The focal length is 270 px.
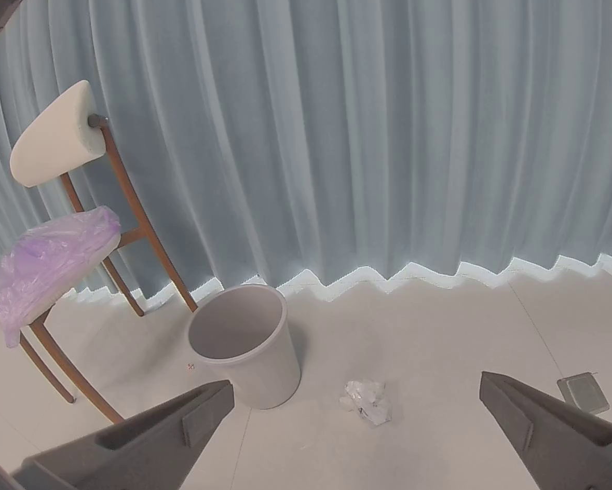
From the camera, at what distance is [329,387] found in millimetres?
627

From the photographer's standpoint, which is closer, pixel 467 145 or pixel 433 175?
pixel 467 145

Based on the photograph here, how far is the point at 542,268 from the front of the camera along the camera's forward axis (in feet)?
2.601

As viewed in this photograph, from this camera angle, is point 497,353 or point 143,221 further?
point 143,221

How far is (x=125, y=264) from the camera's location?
3.319 feet

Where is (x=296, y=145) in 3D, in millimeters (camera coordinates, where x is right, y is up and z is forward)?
(-29, 255, 684)

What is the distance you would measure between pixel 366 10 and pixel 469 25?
0.803 feet

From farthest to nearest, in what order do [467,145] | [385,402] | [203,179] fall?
[203,179] > [467,145] > [385,402]

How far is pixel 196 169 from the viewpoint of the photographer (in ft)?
2.690

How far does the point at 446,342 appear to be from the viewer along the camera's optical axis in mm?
655

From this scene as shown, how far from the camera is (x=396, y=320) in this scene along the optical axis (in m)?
0.773

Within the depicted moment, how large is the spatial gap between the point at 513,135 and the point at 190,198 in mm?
972

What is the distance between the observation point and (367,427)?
0.512m

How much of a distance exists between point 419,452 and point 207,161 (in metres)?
0.954

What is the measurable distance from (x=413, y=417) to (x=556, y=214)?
0.788 metres

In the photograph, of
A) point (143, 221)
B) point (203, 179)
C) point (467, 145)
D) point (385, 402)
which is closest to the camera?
point (385, 402)

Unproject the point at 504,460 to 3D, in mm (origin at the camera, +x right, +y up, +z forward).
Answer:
(380, -442, 354)

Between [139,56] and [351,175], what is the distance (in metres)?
0.729

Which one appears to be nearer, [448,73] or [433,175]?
[448,73]

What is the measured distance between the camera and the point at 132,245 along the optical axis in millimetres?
1005

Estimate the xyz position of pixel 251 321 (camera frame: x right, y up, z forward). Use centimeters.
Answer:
(-14.5, -19.4, 69.5)

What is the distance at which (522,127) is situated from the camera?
0.551 meters

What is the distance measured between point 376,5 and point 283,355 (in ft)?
2.591
